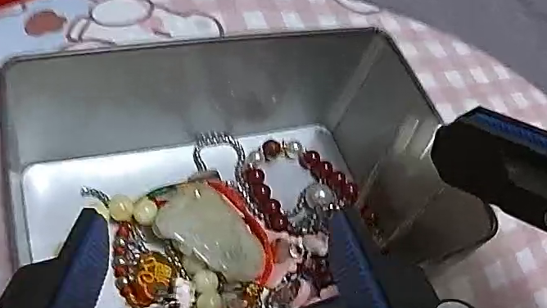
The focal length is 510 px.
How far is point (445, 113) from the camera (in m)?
0.26
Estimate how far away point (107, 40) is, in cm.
24.0
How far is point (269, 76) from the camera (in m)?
0.19
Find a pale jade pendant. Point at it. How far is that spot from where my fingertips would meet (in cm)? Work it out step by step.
Where the fingertips would meet: pixel (218, 222), depth ≈ 13.1 cm
Pale jade pendant: pixel (199, 219), depth ≈ 17.6 cm
Forward = object depth - fingertip depth = 17.6 - 13.1 = 4.5 cm
Right of the fingertips ≈ -0.7 cm
Down from the fingertips ≈ 1.1 cm
Distance = sqrt(forward^2 + right^2 + down^2) = sqrt(4.5^2 + (-0.7)^2 + 1.1^2) = 4.7 cm
